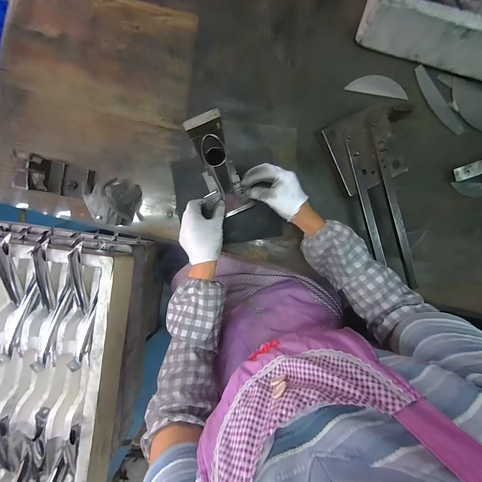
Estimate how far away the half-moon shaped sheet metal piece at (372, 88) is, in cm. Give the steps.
Endpoints: (344, 87), (407, 96)
True size ≈ 12.5 cm
Apparent size = √((407 - 344)² + (96 - 87)²) = 64 px
Focal length ≈ 210 px
Distance from the camera = focal length · true size / apparent size = 210 · 12.5 / 64 = 41.0 cm
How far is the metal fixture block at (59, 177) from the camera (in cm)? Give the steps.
Endpoints: (16, 169), (95, 183)
True size ≈ 15.2 cm
Apparent size = √((95 - 16)² + (183 - 169)²) = 80 px
Distance from the camera = focal length · true size / apparent size = 210 · 15.2 / 80 = 39.9 cm
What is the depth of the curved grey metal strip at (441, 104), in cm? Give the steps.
Endpoints: (414, 69), (460, 134)
True size ≈ 15.7 cm
Apparent size = √((460 - 414)² + (134 - 69)²) = 80 px
Distance from the camera = focal length · true size / apparent size = 210 · 15.7 / 80 = 41.2 cm
